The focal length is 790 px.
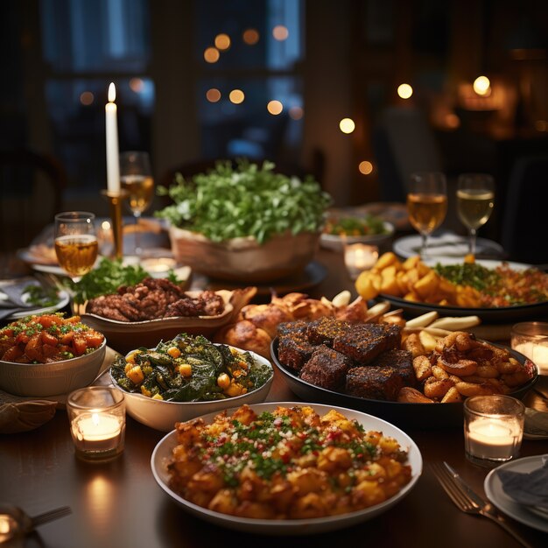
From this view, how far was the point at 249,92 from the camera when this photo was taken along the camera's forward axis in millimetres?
7445

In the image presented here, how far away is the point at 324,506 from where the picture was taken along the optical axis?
1.07 m

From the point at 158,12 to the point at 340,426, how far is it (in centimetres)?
643

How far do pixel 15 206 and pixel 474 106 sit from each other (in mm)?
4364

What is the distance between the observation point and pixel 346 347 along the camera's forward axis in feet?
5.04

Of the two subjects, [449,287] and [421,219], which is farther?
[421,219]

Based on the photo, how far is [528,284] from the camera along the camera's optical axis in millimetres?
2164

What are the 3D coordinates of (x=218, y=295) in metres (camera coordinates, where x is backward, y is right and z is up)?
(-1.92, -0.14, -0.05)

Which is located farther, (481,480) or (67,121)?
(67,121)

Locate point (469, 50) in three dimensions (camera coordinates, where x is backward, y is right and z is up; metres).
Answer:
(-7.24, 1.80, 2.06)

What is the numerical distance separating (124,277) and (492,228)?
14.7 feet

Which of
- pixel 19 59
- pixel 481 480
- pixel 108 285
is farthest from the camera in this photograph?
pixel 19 59

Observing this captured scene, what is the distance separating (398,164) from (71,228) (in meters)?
3.75

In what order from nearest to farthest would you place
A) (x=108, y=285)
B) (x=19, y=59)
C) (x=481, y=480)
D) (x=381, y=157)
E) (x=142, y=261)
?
(x=481, y=480), (x=108, y=285), (x=142, y=261), (x=381, y=157), (x=19, y=59)

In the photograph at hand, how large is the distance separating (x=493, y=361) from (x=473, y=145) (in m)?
5.09

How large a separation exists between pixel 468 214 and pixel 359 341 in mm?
1154

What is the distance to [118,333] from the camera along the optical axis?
1749mm

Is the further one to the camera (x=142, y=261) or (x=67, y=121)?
(x=67, y=121)

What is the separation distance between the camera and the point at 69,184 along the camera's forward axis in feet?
25.2

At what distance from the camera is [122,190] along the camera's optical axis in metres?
2.50

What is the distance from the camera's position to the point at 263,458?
3.86 feet

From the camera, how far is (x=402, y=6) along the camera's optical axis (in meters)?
6.89

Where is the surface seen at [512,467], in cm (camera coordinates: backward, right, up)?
(-125, 38, -31)
